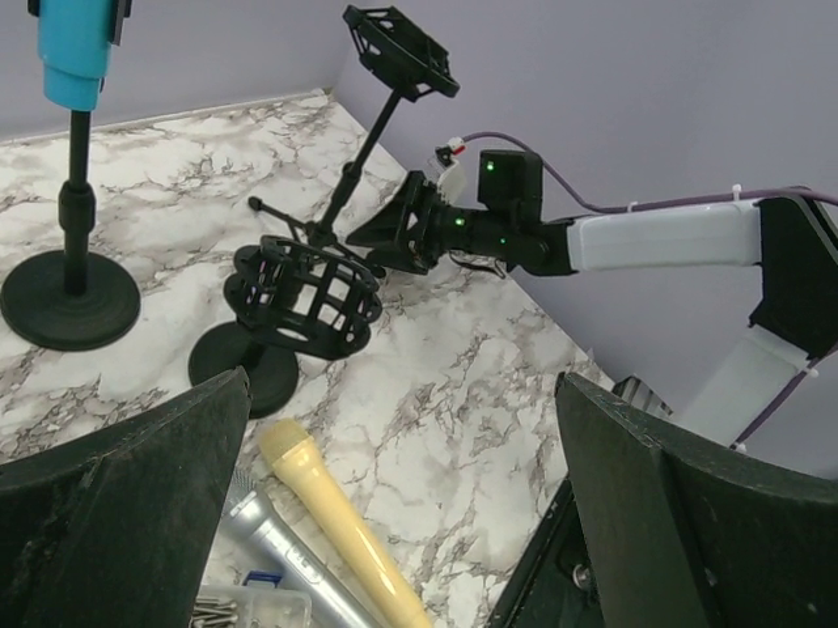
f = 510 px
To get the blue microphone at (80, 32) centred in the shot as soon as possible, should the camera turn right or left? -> left
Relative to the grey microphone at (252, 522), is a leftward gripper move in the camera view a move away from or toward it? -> toward
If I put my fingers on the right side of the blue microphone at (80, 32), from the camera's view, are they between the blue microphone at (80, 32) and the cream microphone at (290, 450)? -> yes
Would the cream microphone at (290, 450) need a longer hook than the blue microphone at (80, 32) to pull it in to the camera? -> yes
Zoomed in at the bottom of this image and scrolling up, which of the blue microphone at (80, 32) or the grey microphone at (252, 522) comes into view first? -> the grey microphone
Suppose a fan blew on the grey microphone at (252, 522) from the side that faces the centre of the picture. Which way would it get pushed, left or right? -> left
